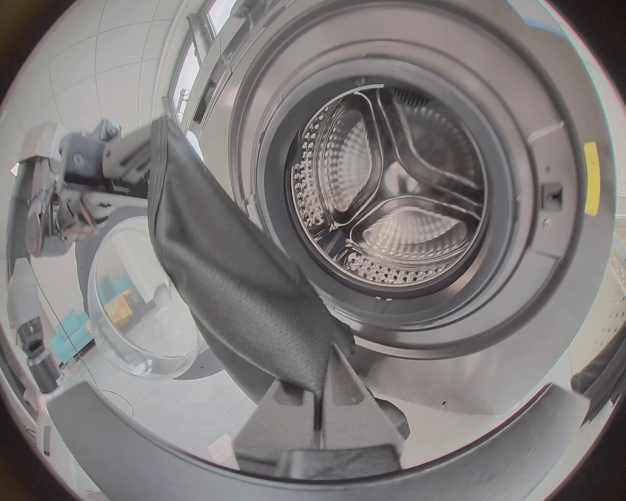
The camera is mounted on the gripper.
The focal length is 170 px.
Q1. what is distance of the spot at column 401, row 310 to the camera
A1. Maybe 213 mm.

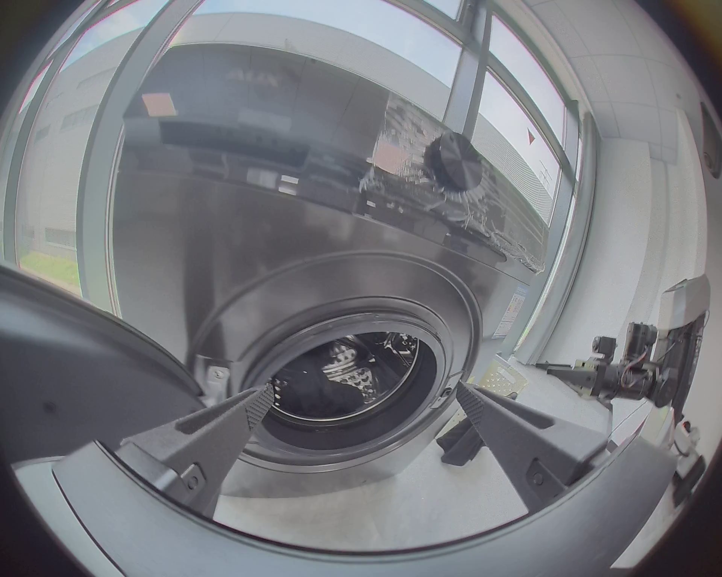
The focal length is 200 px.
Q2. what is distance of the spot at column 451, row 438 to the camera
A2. Maybe 578 mm.

